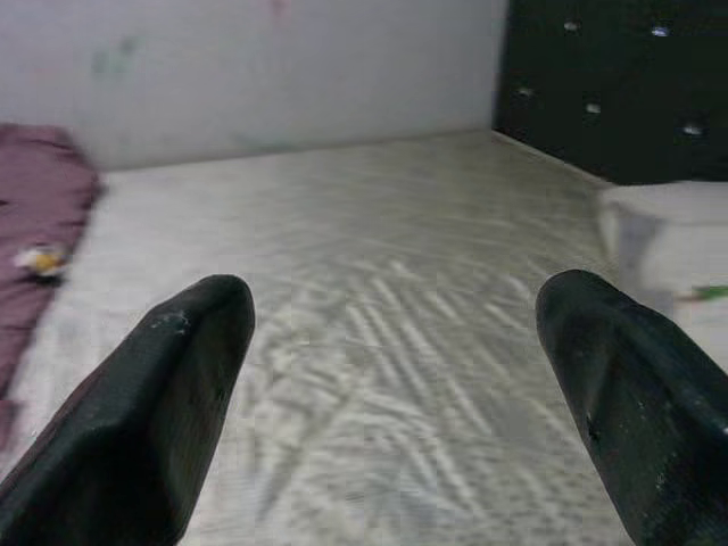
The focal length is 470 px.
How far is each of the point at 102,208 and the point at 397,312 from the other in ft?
2.416

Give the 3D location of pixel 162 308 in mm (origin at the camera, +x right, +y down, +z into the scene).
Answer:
(-35, 6, 79)

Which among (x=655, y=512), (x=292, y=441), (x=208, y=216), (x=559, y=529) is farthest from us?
(x=208, y=216)

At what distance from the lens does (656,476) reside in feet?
0.213

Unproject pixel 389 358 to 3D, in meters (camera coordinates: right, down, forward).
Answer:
(0.030, 0.116, 0.628)

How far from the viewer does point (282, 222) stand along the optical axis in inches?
38.34

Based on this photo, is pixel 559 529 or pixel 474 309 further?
pixel 474 309

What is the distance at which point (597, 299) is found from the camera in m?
0.082

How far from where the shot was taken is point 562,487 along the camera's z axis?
469mm

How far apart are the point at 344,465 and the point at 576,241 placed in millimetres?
666

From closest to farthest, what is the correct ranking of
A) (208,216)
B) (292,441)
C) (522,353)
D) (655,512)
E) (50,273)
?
(655,512), (292,441), (522,353), (50,273), (208,216)

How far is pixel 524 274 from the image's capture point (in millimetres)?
814

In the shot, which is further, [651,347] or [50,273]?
[50,273]

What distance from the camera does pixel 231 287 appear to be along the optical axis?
3.67 inches

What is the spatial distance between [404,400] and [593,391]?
1.656ft

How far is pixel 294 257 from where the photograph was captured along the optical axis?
85.6 cm

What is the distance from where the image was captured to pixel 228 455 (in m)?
0.501

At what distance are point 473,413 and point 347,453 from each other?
157 millimetres

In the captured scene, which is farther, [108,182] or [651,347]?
[108,182]

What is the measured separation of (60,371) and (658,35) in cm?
126.3

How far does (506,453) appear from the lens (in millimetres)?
503

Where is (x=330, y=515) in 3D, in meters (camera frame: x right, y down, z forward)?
(-0.035, 0.233, 0.444)

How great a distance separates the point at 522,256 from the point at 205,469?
33.36 inches
